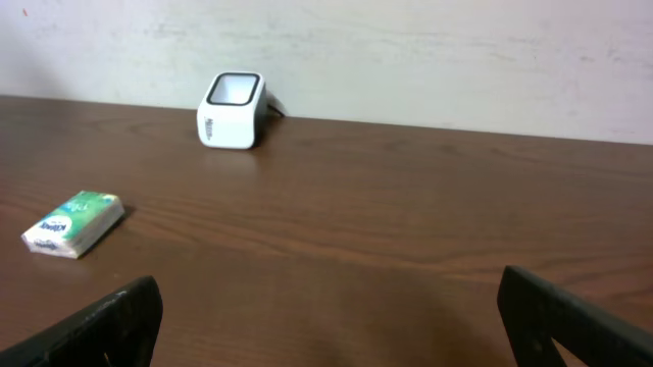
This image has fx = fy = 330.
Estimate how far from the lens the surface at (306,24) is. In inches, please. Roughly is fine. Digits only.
21
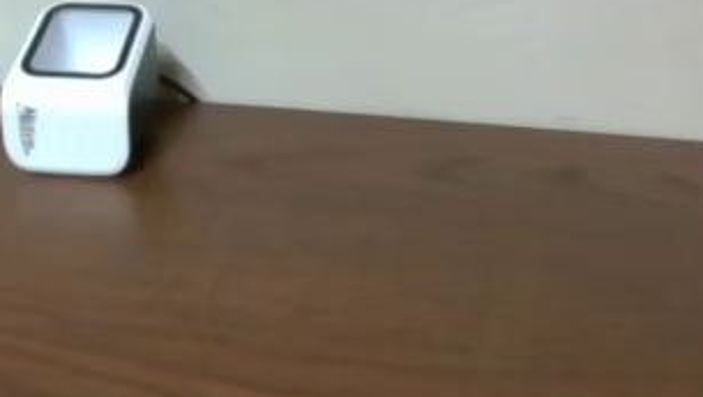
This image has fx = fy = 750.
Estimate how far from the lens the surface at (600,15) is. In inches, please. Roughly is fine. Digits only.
22
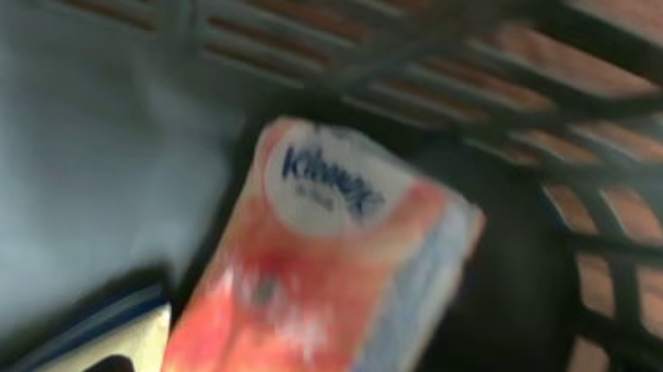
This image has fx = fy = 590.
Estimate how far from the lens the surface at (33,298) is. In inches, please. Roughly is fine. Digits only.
6
